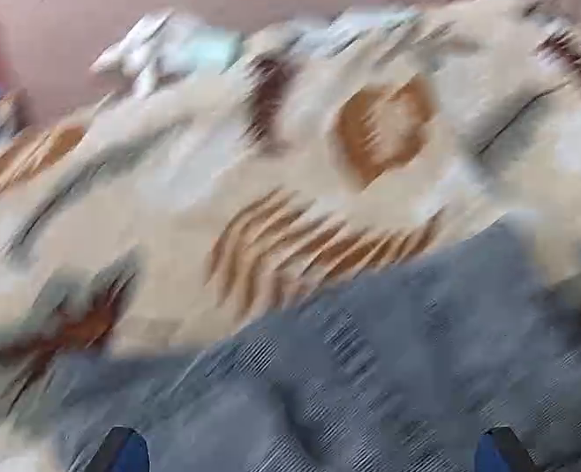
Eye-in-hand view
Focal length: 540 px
I'd like to know which is nearer the camera: the spot at pixel <442, 375> or the spot at pixel <171, 221>. Reply in plain English.
Answer:
The spot at pixel <442, 375>, by the look of it.
I'd like to know which is nearer the camera: the spot at pixel <66, 127> or the spot at pixel <137, 411>. Reply in plain English.
Answer:
The spot at pixel <137, 411>, by the look of it.
I'd like to know which is nearer the camera: the spot at pixel <261, 286> or the spot at pixel <579, 400>. Reply in plain English.
Answer:
The spot at pixel <579, 400>, by the look of it.
How much distance separates the camera from the spot at pixel <350, 305>? Reply in plain English.
Answer:
I'd say 0.224 m.
Taking depth into account, what's the distance between the spot at pixel <579, 400> and the spot at pixel <66, 127>? Reply in plain English.
Answer:
They're about 0.554 m apart.
Distance from the spot at pixel <171, 221> to the spot at pixel <350, 305>? Reply in plain English.
Answer:
roughly 0.210 m
If I drew a straight line from the spot at pixel <442, 375> to the spot at pixel <137, 411>, how long would it be? Reply in plain English.
Answer:
It's about 0.126 m.
